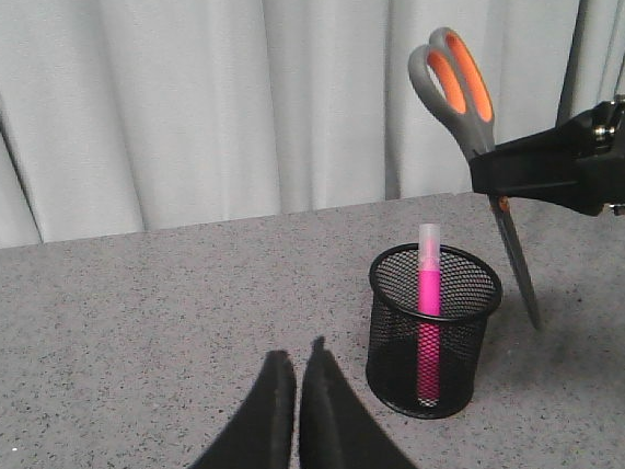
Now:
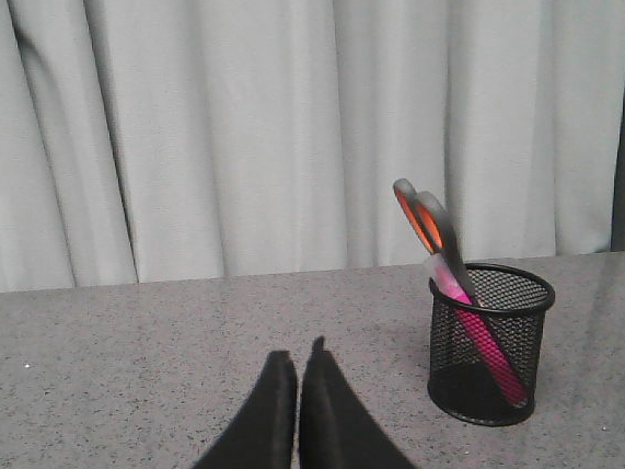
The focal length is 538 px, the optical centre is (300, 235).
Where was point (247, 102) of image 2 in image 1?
[153, 25]
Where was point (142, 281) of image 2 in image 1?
[47, 240]
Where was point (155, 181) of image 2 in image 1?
[46, 128]
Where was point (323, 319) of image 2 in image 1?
[255, 287]
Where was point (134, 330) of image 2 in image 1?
[39, 314]
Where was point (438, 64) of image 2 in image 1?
out of view
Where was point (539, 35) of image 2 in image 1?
out of view
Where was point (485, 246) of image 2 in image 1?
[424, 179]
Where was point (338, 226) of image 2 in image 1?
[269, 169]
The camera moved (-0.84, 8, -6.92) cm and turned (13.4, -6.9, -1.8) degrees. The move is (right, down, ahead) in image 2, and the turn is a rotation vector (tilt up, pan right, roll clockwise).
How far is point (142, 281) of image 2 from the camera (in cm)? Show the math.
Same point in image 1: (47, 240)
Lens distortion: small
Corrected for the turn = (47, 240) rotated by (-13.4, 6.9, 1.8) degrees = (115, 358)
Disparity in y = 358 - 281 = 77 px
Pixels from centre = 358 - 235 = 123 px
Depth = (focal length * move down - pixels from centre * move ahead) / disparity = (538 * 8 - 123 * (-6.92)) / 77 = (4304 - (-851.16)) / 77 = 5155.16 / 77 = 67.0 cm
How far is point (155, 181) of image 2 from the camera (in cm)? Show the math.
Same point in image 1: (46, 128)
Lens distortion: small
Corrected for the turn = (46, 128) rotated by (-13.4, 6.9, 1.8) degrees = (127, 251)
Disparity in y = 251 - 181 = 70 px
Pixels from centre = 251 - 235 = 16 px
Depth = (focal length * move down - pixels from centre * move ahead) / disparity = (538 * 8 - 16 * (-6.92)) / 70 = (4304 - (-110.72)) / 70 = 4414.72 / 70 = 63.1 cm
